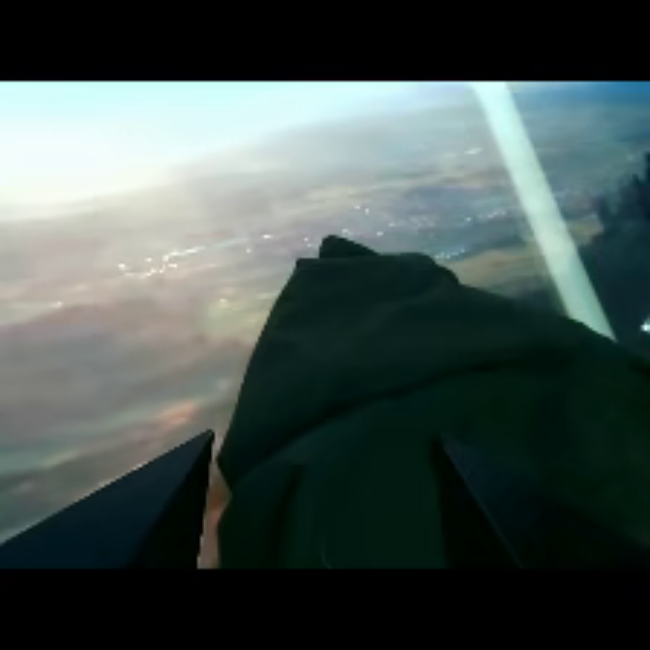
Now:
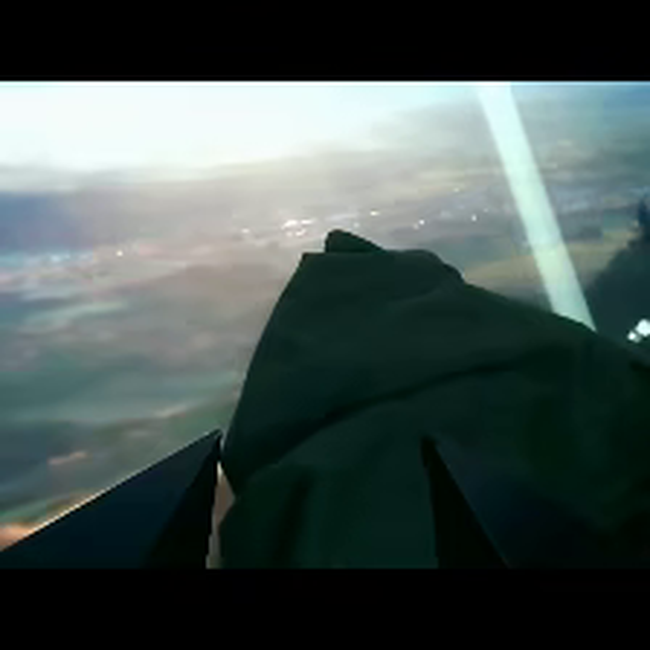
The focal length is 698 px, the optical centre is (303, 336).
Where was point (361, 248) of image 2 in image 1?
[356, 252]
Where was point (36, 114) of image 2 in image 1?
[30, 140]
